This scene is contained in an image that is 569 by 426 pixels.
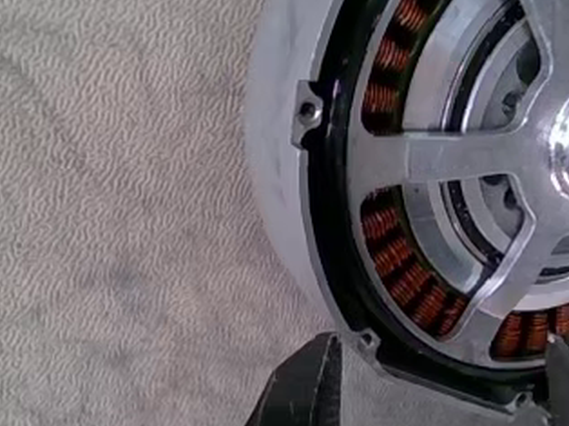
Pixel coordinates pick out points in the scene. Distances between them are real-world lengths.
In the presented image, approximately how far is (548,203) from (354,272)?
0.03 metres

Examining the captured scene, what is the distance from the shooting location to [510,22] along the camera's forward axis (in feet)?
0.35

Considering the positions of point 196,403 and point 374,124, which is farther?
point 196,403

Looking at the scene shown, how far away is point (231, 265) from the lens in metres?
0.14

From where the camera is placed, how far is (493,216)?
0.367 ft

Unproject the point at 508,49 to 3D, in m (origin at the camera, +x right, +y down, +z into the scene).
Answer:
(0.034, -0.024, 0.106)

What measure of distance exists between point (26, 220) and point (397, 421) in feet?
0.30

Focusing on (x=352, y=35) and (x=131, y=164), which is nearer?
(x=352, y=35)

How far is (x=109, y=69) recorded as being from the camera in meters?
0.12

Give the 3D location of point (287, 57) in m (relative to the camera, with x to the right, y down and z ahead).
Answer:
(0.001, -0.021, 0.098)

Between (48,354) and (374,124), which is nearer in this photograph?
(374,124)

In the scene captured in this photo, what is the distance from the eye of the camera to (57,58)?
0.12 metres

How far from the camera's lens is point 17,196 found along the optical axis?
12.2 cm

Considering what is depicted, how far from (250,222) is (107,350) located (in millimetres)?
36

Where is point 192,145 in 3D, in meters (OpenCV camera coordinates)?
(-0.016, -0.012, 0.129)

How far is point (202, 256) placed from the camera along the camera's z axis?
0.446 feet

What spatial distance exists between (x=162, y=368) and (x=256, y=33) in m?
0.07

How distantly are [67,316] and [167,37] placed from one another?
2.05 inches

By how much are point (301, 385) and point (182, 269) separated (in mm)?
56

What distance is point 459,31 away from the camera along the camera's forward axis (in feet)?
0.33

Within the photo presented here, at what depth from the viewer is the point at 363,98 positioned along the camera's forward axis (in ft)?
0.32
